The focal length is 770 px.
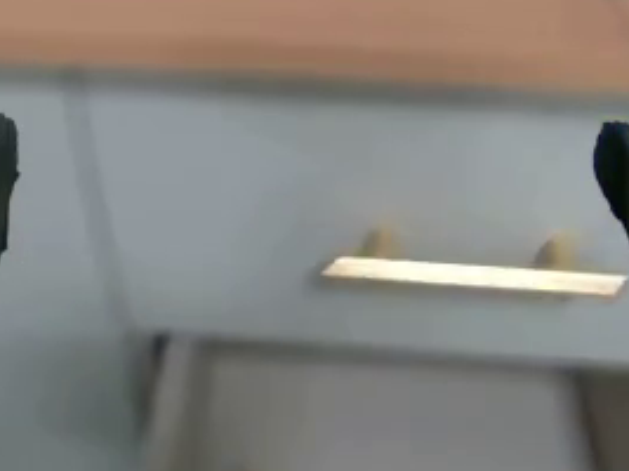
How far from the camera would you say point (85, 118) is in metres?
0.349

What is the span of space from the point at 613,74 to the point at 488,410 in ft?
1.262

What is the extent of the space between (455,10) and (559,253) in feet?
0.495

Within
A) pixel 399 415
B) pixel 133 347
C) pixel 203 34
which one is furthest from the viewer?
pixel 399 415

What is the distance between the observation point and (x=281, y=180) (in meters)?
0.378

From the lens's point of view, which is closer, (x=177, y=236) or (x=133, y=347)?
(x=177, y=236)

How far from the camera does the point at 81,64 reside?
30.6cm

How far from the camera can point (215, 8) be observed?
0.317 m

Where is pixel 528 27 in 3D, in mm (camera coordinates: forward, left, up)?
(317, -88, 87)

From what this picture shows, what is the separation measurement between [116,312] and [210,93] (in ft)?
0.649

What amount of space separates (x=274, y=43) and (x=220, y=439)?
393mm

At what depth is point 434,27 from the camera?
1.029 feet

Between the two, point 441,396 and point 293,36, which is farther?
point 441,396

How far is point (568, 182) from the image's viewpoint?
1.228 ft

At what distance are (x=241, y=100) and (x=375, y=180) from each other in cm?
8.1

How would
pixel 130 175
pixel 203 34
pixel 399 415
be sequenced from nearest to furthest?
pixel 203 34, pixel 130 175, pixel 399 415

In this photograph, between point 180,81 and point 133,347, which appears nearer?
point 180,81

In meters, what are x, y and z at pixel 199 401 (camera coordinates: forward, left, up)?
(0.557, 0.084, -0.118)

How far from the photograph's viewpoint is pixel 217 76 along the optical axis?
32.6cm

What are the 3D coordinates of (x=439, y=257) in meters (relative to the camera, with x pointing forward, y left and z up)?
(0.421, -0.066, -0.011)

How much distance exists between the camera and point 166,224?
0.407 meters

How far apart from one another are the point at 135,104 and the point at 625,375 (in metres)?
0.415

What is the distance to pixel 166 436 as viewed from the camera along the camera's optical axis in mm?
484
